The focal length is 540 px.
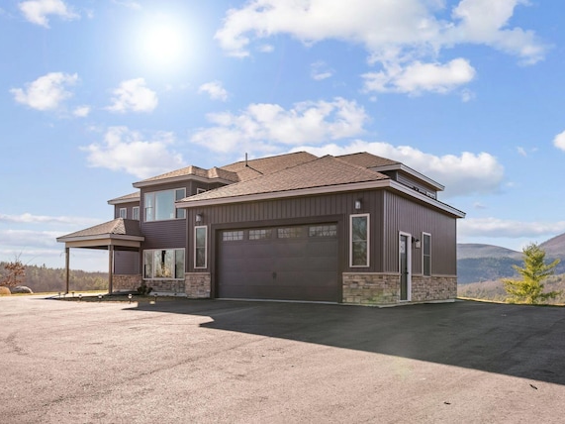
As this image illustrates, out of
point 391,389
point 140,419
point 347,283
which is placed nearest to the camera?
point 140,419

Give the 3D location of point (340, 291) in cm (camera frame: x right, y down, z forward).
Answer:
(186, 254, 1711)

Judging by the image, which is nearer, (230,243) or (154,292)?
(230,243)

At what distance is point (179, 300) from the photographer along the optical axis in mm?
19920

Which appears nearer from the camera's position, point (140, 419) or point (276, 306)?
point (140, 419)

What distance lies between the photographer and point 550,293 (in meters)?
46.7

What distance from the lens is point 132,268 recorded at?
30.7 m

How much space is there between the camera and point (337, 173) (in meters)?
18.7

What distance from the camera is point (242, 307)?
15.6 meters

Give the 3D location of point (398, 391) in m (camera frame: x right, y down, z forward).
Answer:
(1.33, 2.06, 6.18)

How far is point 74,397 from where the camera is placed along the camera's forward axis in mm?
5937

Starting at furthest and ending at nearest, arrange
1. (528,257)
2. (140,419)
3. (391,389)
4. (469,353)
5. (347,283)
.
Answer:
1. (528,257)
2. (347,283)
3. (469,353)
4. (391,389)
5. (140,419)

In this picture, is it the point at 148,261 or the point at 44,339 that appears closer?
the point at 44,339

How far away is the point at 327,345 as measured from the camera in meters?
9.09

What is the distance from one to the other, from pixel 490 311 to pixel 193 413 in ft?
39.5

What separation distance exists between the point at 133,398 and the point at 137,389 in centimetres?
36

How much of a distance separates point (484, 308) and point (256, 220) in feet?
26.5

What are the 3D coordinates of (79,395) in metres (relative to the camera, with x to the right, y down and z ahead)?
(-2.28, 2.07, 6.01)

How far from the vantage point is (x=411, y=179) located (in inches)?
926

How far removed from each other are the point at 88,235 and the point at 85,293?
389 centimetres

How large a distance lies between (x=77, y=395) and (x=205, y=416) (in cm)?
171

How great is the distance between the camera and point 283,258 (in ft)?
60.7

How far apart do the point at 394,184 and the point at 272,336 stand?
8.45 metres
